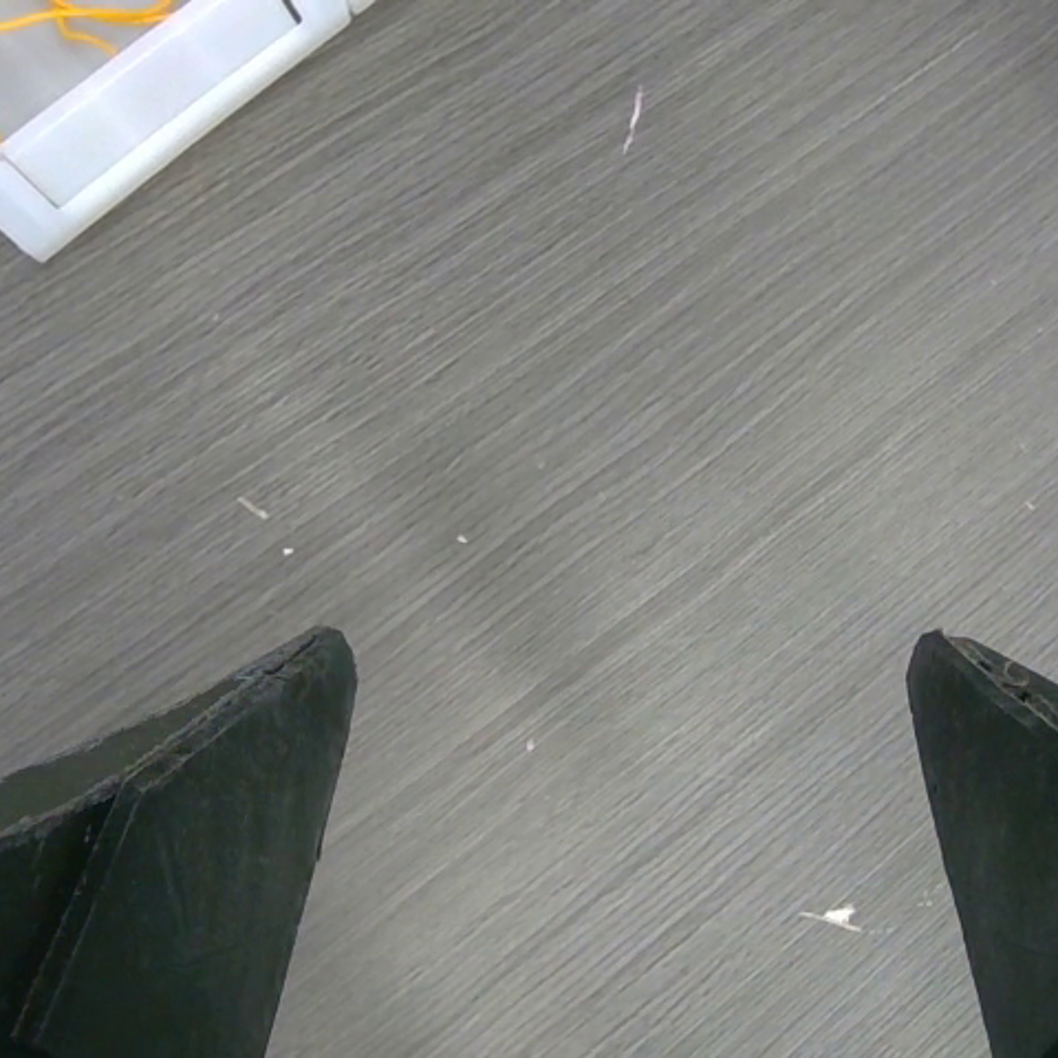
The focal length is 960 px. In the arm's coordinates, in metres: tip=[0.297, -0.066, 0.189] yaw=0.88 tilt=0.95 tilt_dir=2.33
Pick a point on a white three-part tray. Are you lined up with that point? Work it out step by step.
White three-part tray: at (95, 115)
Where the gripper would land if lowered vertically: (564, 620)
Error right in the picture ≈ -0.138 m
Error up in the picture ≈ 0.143 m
Picture right, in the arm's axes = (cos(yaw), sin(yaw)) = (cos(0.88), sin(0.88)) = (0.637, 0.771)
Picture up, in the arm's axes = (-sin(yaw), cos(yaw)) = (-0.771, 0.637)
Move = error right × picture right + error up × picture up = -0.138 × (0.637, 0.771) + 0.143 × (-0.771, 0.637) = (-0.198, -0.015) m
Target = tip + move = (0.297, -0.066) + (-0.198, -0.015) = (0.099, -0.081) m
Distance to move = √((-0.198)² + (-0.015)²) = 0.199 m
Lined up (within 0.02 m)? 0.199 ≥ 0.02, so no
